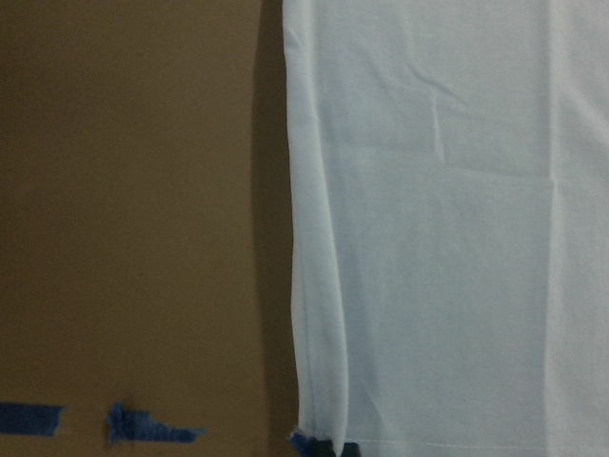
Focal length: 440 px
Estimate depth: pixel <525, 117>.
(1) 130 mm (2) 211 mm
(2)

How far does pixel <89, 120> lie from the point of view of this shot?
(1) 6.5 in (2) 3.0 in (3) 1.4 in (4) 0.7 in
(1)

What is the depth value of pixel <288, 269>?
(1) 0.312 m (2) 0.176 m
(2)

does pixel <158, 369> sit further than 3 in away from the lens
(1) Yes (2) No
(1)

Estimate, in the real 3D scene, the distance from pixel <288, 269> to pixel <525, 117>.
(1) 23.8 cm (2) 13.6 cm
(2)

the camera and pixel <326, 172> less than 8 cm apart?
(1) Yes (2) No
(2)

